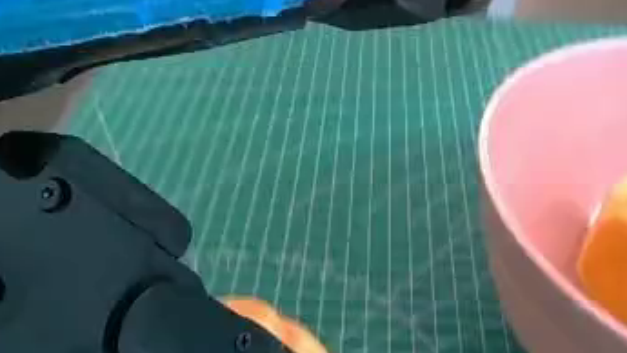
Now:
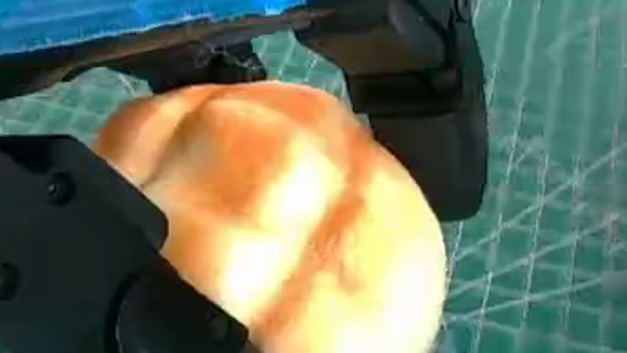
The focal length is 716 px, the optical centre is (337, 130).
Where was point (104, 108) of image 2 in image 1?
hidden
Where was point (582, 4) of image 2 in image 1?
[380, 186]
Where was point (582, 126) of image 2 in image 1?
[388, 264]
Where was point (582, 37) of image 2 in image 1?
[382, 207]
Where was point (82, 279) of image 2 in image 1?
on the gripper
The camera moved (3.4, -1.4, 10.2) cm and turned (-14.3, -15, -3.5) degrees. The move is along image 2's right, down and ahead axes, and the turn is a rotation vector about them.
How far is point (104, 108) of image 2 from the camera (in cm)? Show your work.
Same point in image 1: hidden, so can't triangulate
Estimated depth ~ 22.9 cm
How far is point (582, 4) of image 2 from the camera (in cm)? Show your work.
Same point in image 1: (380, 186)
Lens distortion: small
With the camera's turn undone = (380, 186) rotated by (14.3, 15, 3.5) degrees = (580, 12)
Disparity in y = 12 - 4 = 8 px, too small to triangulate
Estimated depth ~ 24.2 cm
